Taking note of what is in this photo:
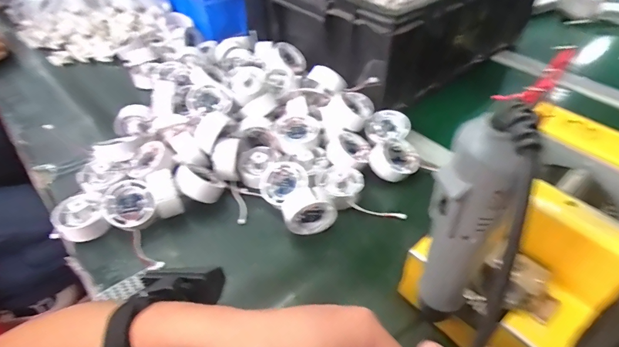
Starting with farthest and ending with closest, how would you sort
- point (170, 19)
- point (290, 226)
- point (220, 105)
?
point (170, 19)
point (220, 105)
point (290, 226)

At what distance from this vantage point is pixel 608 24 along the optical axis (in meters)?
0.823

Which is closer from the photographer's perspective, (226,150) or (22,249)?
(226,150)

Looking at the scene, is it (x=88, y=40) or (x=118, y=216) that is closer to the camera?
(x=118, y=216)

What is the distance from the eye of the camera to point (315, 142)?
19.13 inches

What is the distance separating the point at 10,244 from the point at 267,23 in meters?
0.695

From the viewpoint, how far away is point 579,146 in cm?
29.6

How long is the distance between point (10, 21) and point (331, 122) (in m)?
0.868

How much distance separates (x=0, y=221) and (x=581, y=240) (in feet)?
3.172

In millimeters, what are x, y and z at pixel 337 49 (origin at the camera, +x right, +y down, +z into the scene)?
(43, -191, 568)

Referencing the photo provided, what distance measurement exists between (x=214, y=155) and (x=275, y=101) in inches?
5.09

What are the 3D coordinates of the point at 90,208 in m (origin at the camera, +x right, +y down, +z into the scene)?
(-0.255, 0.041, 0.429)

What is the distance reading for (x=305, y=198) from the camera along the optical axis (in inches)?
15.39

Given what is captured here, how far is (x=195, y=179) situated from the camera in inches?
16.94

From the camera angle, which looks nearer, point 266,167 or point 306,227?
point 306,227

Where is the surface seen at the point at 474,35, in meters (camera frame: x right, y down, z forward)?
(0.283, -0.238, 0.636)

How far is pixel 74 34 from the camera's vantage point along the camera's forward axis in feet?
2.510

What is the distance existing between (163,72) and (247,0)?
195 millimetres

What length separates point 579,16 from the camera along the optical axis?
0.828 m

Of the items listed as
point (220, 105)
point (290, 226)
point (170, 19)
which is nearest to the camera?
point (290, 226)

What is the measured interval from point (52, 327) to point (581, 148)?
0.443m

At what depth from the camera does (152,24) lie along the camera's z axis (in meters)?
0.751

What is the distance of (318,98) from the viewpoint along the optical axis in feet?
1.876
